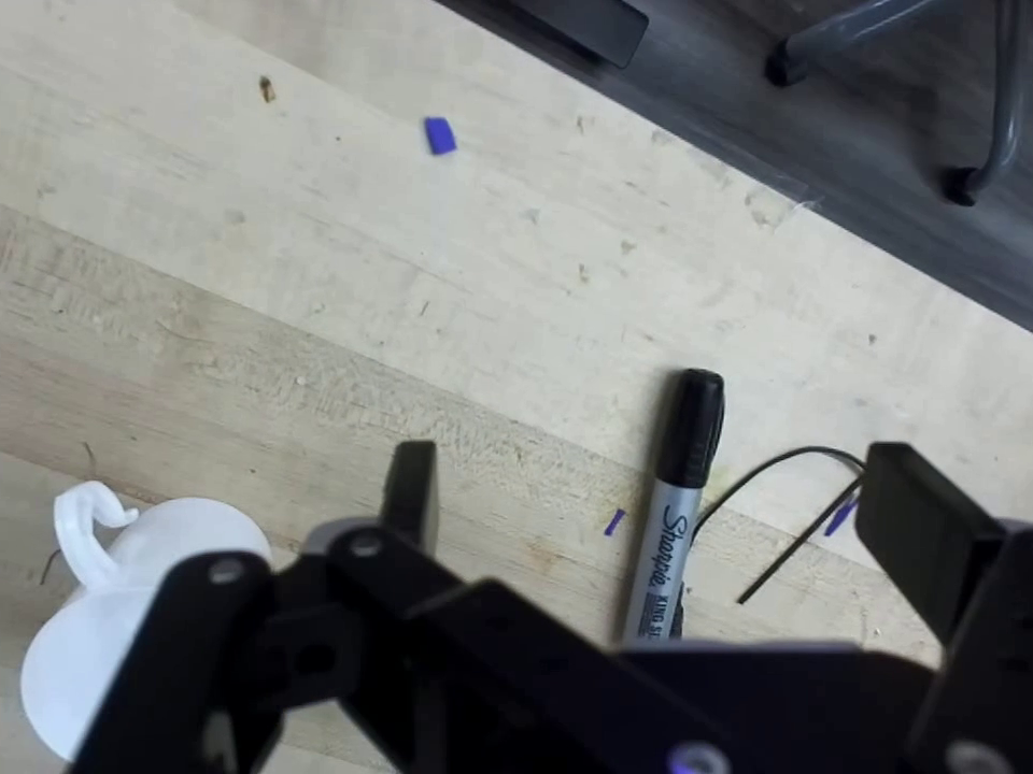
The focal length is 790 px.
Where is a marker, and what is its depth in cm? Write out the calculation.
Position in the image: (668, 539)
Endpoints: (646, 502), (697, 513)
Apparent span = sqrt((697 - 646)^2 + (513 - 502)^2) = 52 px
Actual span: about 2.3 cm
Depth = focal length * actual span / apparent span = 790 * 2.3 / 52 = 34.9 cm
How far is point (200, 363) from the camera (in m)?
0.318
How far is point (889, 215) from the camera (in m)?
1.371
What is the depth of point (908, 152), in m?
1.338
